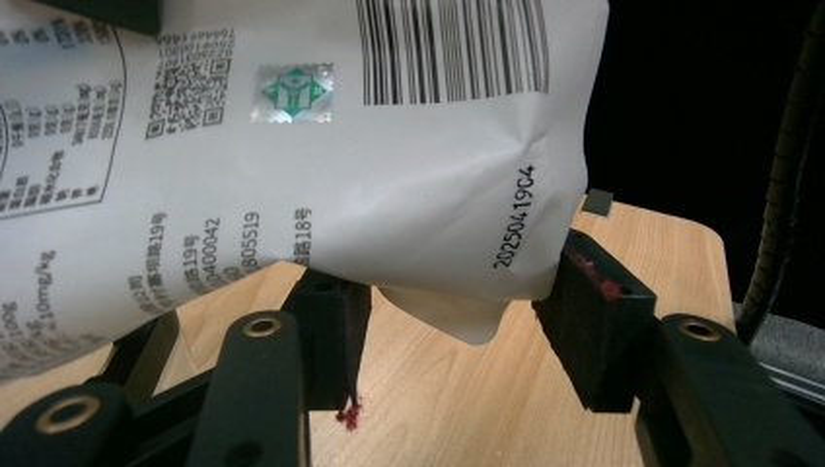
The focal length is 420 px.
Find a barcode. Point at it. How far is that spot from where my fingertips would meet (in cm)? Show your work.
Where the fingertips would meet: pixel (448, 261), depth ~ 11.4 cm
Barcode: pixel (454, 51), depth ~ 6.1 cm
Forward = object depth - fingertip depth = 6.1 - 11.4 = -5.3 cm
Right of the fingertips ~ -0.4 cm
Down from the fingertips ~ -3.4 cm
Distance = sqrt(forward**2 + right**2 + down**2) = sqrt((-5.3)**2 + (-0.4)**2 + (-3.4)**2) = 6.3 cm
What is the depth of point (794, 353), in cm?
106.0
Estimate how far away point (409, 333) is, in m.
0.227
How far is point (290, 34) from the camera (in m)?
0.064
